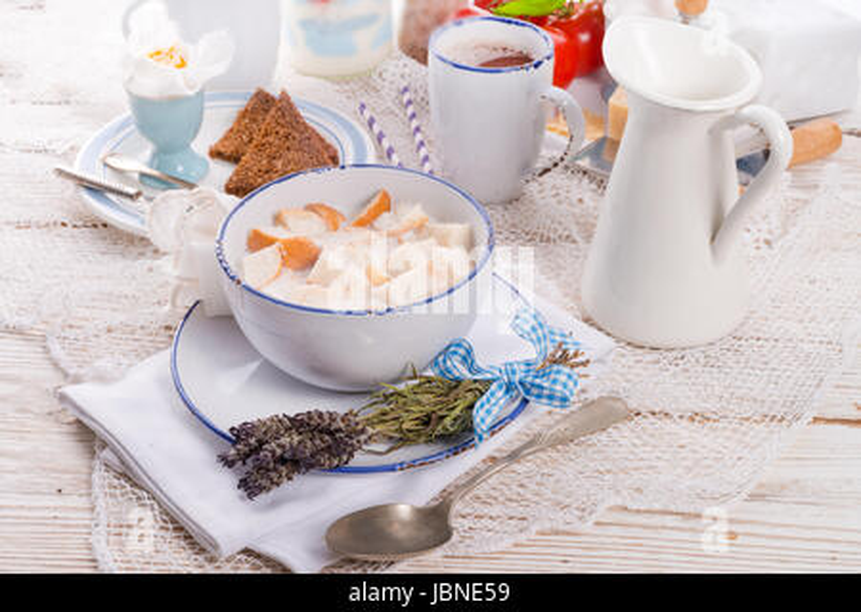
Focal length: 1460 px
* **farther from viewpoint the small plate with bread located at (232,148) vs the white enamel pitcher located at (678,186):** the small plate with bread
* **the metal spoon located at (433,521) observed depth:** 0.739 m
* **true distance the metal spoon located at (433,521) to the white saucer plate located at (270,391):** 0.130 m
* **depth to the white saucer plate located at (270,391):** 0.809 m
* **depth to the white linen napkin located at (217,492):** 0.749 m
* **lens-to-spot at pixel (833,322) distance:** 0.909 m
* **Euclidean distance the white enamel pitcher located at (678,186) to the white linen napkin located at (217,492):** 0.313 m
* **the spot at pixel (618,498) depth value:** 0.772 m
